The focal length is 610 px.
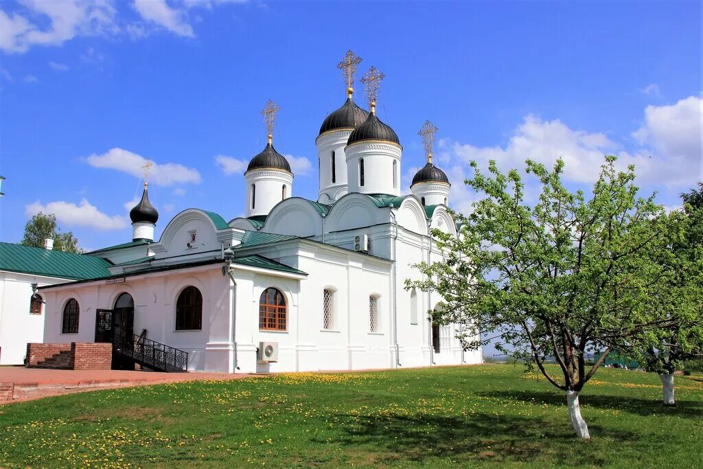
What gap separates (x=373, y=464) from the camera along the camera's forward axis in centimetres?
885

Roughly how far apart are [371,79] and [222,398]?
79.6ft

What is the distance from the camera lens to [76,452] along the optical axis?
9875 mm

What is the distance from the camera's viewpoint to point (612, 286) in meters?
9.51

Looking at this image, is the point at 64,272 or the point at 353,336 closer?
the point at 353,336

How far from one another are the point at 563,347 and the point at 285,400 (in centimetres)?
601

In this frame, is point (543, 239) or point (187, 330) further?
point (187, 330)

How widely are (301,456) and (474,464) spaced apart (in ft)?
8.50

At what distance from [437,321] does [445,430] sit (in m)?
1.97

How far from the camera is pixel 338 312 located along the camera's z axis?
2458cm

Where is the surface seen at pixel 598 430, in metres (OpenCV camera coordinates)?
(4.55, 3.60, 11.15)

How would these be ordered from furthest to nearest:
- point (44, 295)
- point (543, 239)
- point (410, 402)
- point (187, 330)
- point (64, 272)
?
point (64, 272), point (44, 295), point (187, 330), point (410, 402), point (543, 239)

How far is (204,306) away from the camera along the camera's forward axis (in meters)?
20.8

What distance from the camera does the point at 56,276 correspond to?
31.2 m

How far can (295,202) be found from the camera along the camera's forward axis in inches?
1185

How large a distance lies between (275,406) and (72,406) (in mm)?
4425

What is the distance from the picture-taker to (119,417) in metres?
11.9

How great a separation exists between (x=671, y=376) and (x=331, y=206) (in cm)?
1855

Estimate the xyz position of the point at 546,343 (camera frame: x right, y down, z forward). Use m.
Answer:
(3.33, 1.87, 10.36)

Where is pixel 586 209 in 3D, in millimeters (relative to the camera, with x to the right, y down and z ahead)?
(3777, -408, 9734)

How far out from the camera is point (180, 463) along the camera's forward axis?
356 inches

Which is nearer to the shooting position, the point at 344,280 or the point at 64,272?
the point at 344,280

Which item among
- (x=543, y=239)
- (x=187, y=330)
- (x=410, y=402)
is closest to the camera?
(x=543, y=239)
